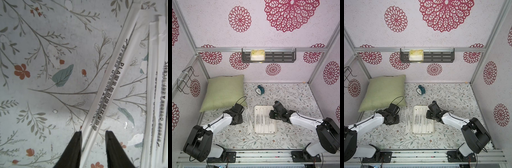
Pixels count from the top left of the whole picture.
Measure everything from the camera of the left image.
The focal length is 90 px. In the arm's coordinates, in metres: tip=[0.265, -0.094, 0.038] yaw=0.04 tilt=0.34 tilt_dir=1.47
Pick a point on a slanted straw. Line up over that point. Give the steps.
Slanted straw: at (115, 83)
Where the gripper would land: (95, 120)
Error right in the picture ≈ 0.027 m
Error up in the picture ≈ 0.047 m
Picture right, in the arm's axes = (cos(yaw), sin(yaw)) = (cos(0.04), sin(0.04)) = (0.999, 0.040)
Picture up, in the arm's axes = (-sin(yaw), cos(yaw)) = (-0.040, 0.999)
Move = error right × picture right + error up × picture up = 0.027 × (0.999, 0.040) + 0.047 × (-0.040, 0.999) = (0.025, 0.048) m
New position = tip + move = (0.265, -0.094) + (0.025, 0.048) = (0.290, -0.046) m
Length of the move = √(0.025² + 0.048²) = 0.054 m
Lined up already (within 0.02 m)? 0.054 ≥ 0.02, so no
